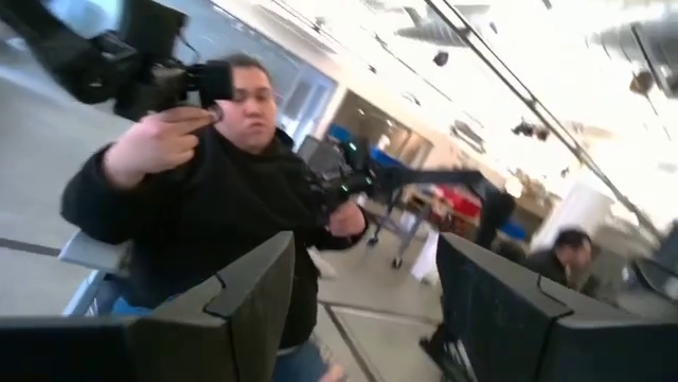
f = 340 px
What is the distance between the camera and the person at (200, 202)?
=> It's roughly 1.9 ft from the lens.
I want to know how far the point at (308, 86) is from the camera.
=> Roughly 15.3 ft.
Measure the point at (308, 86) to the person at (200, 202), straight line.
=> Roughly 14.2 ft.
Please tell me the depth of the point at (627, 190) as seen from the camera.
=> 14.6 ft or so.
Depth ordering question: the point at (457, 299) in front of the point at (539, 152) relative to the camera? Return a boolean.
=> True
What's the camera depth reading for the point at (224, 210)?
=> Somewhere near 1.9 ft.
Does the camera see the point at (609, 247) at a greater distance than the point at (563, 58)? Return a boolean.
=> True
I'm wondering how far the point at (457, 299) is from the point at (627, 190).
=> Best guess: 18.8 ft.
